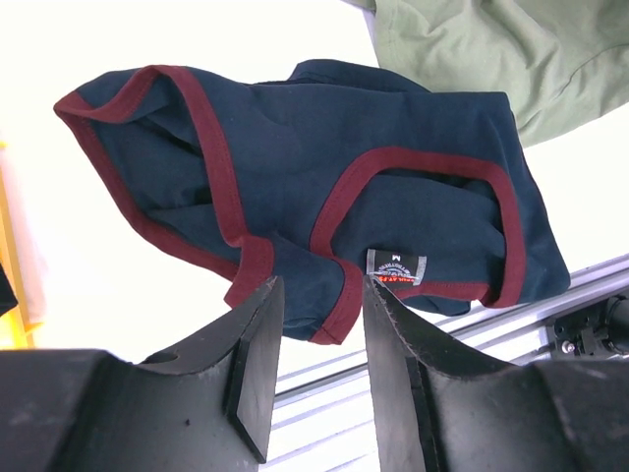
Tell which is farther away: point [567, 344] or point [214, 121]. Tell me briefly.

Probably point [567, 344].

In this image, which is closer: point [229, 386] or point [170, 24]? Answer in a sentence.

Point [229, 386] is closest.

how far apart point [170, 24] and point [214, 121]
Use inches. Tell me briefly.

Close to 4.6 inches.

